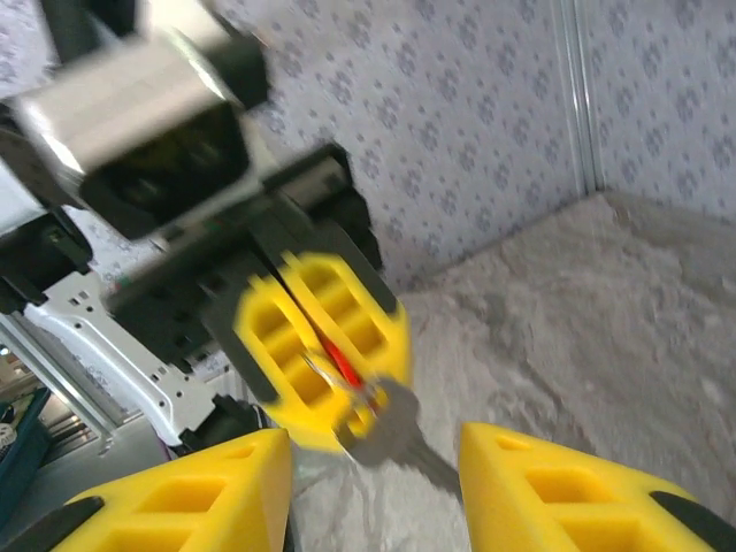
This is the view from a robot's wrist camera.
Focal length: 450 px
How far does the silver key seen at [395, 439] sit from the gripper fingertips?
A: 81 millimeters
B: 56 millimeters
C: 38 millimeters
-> C
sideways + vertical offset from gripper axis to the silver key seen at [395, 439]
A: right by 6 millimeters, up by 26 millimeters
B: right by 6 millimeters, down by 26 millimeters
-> B
